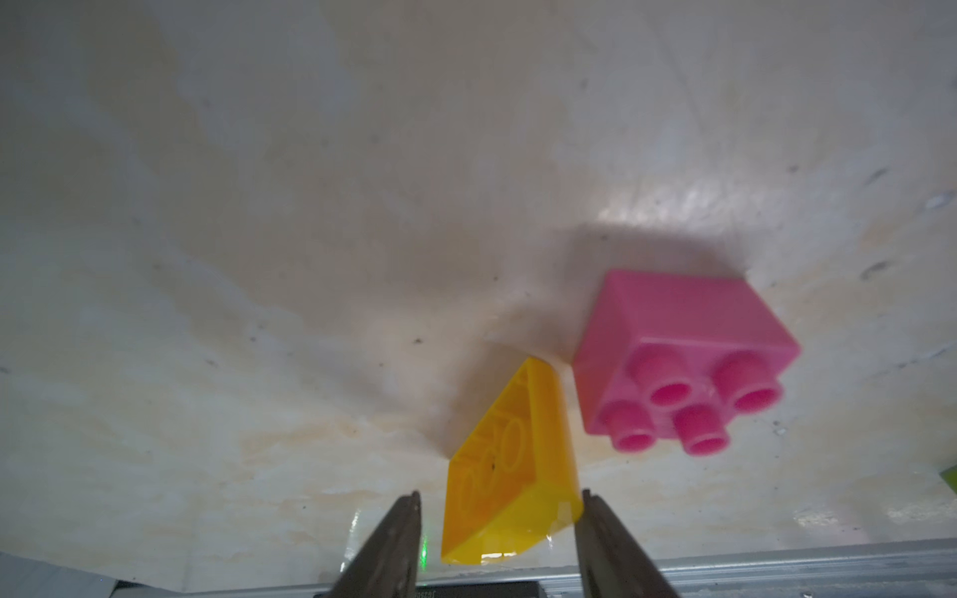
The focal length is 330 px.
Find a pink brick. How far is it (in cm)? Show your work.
Location: (679, 353)
Edges: (680, 440), (692, 276)
Apparent span = √((692 - 680)² + (440 - 276)²) = 164 px
True span ≈ 3.3 cm
Distance from the camera = focal length · true span / apparent span = 330 · 3.3 / 164 = 6.6 cm
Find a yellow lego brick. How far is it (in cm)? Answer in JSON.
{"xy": [513, 465], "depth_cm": 7.7}
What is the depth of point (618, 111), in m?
0.05
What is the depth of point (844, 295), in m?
0.07
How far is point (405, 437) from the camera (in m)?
0.11
